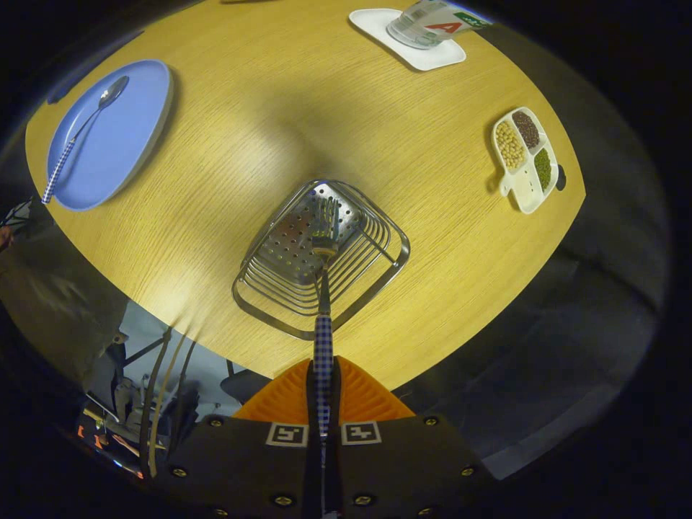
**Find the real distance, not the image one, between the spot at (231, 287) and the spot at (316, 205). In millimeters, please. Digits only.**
130

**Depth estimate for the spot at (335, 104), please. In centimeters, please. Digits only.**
17.9

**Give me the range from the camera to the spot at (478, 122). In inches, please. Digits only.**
8.3

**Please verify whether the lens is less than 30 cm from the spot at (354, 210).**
Yes

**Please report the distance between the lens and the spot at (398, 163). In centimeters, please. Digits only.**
21.8

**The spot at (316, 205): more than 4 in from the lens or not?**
Yes

